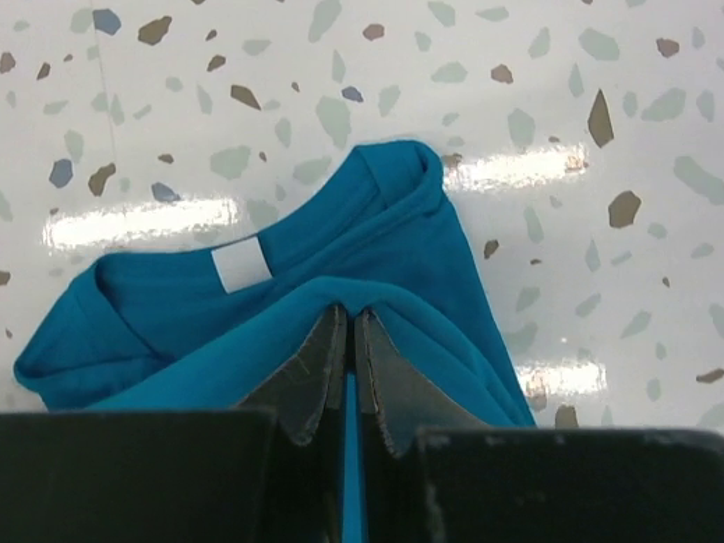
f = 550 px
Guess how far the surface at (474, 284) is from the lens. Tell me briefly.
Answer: The z-distance from the camera to the surface at (474, 284) is 270 mm.
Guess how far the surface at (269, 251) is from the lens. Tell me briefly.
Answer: The z-distance from the camera to the surface at (269, 251) is 277 mm.
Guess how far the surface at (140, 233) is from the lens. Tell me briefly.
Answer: The z-distance from the camera to the surface at (140, 233) is 284 mm.
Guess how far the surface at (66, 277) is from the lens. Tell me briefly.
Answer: The z-distance from the camera to the surface at (66, 277) is 289 mm.
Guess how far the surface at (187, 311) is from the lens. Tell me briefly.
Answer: The z-distance from the camera to the surface at (187, 311) is 280 mm.
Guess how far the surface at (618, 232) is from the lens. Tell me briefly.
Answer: The z-distance from the camera to the surface at (618, 232) is 271 mm.
